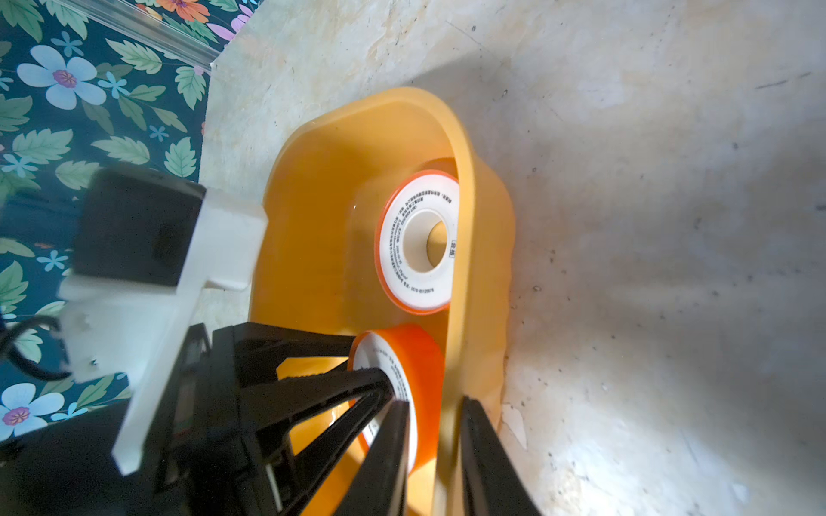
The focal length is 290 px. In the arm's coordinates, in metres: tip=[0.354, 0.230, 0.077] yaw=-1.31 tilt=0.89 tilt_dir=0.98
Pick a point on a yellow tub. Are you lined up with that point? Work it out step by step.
Yellow tub: pixel (351, 155)
Where the gripper would land if lowered straight down: (498, 383)
Offset right in the picture ≈ -0.070 m
Offset up in the picture ≈ 0.114 m
Picture right, in the arm's axes = (cos(yaw), sin(yaw)) = (cos(-1.31), sin(-1.31)) = (0.258, -0.966)
Picture up, in the arm's axes = (-sin(yaw), cos(yaw)) = (0.966, 0.258)
Move = offset right × picture right + offset up × picture up = -0.070 × (0.258, -0.966) + 0.114 × (0.966, 0.258) = (0.092, 0.097) m
New position = tip + move = (0.354, 0.230) + (0.092, 0.097) = (0.446, 0.327) m
Length of the move = √(0.092² + 0.097²) = 0.134 m
Lined up (within 0.02 m)? 0.134 ≥ 0.02, so no
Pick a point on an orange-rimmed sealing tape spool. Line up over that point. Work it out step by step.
Orange-rimmed sealing tape spool: pixel (423, 205)
Where the gripper would land if lowered straight down: (498, 383)
Offset right in the picture ≈ -0.028 m
Offset up in the picture ≈ 0.081 m
Picture right, in the arm's axes = (cos(yaw), sin(yaw)) = (cos(-1.31), sin(-1.31)) = (0.258, -0.966)
Picture up, in the arm's axes = (-sin(yaw), cos(yaw)) = (0.966, 0.258)
Move = offset right × picture right + offset up × picture up = -0.028 × (0.258, -0.966) + 0.081 × (0.966, 0.258) = (0.071, 0.048) m
New position = tip + move = (0.354, 0.230) + (0.071, 0.048) = (0.425, 0.278) m
Length of the move = √(0.071² + 0.048²) = 0.086 m
Lined up to begin with (within 0.02 m)? 0.086 ≥ 0.02, so no
